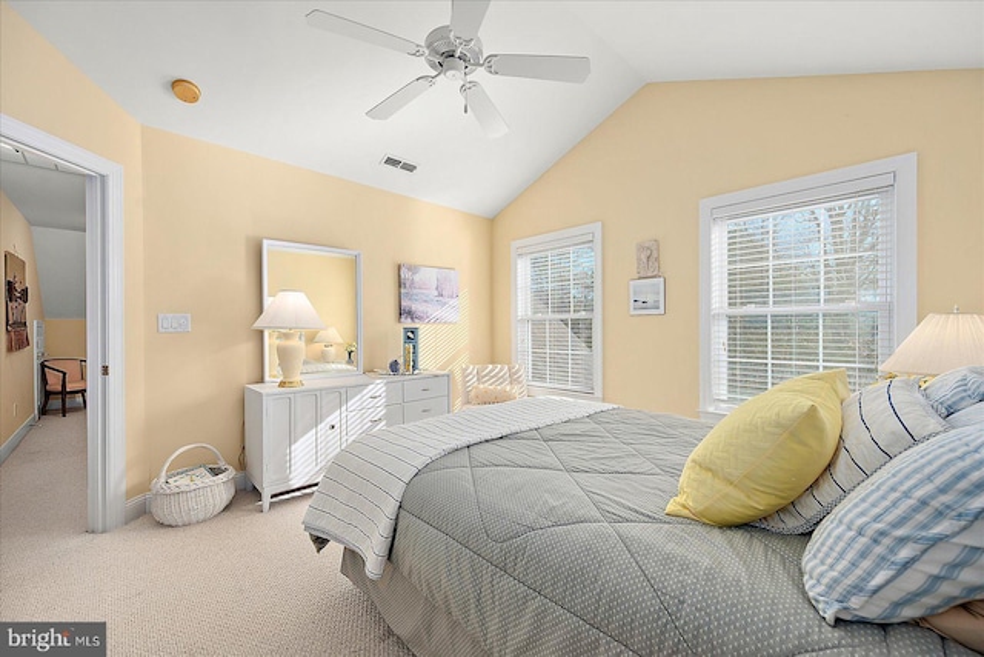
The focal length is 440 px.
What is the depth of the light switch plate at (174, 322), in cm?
286.1
